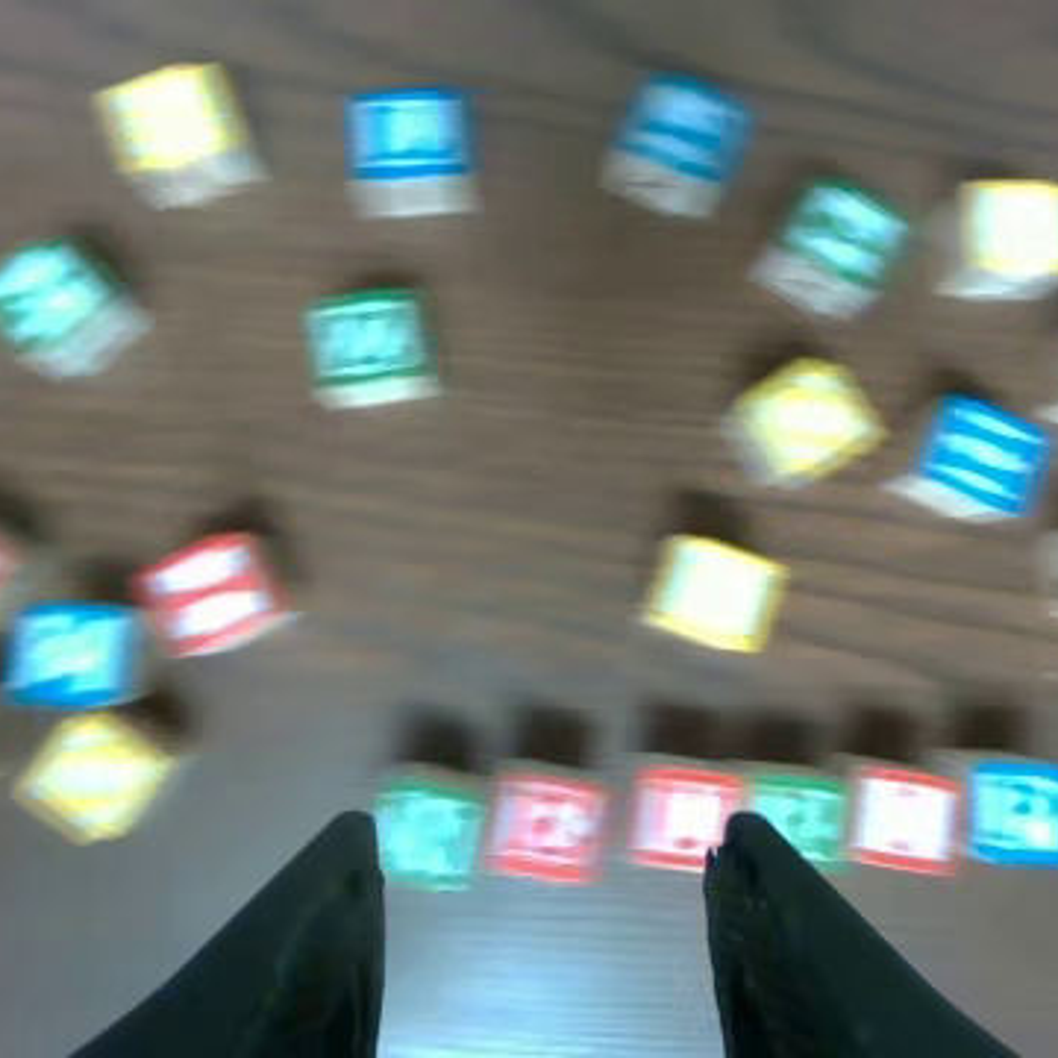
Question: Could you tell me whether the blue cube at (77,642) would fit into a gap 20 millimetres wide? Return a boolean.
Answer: false

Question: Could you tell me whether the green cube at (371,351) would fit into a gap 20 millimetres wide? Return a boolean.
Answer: false

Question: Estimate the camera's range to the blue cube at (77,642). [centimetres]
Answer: 29.5

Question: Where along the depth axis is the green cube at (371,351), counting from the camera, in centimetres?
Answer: 30.8

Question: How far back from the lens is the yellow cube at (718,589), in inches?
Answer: 12.0

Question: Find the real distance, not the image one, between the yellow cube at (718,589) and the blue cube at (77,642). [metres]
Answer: 0.201

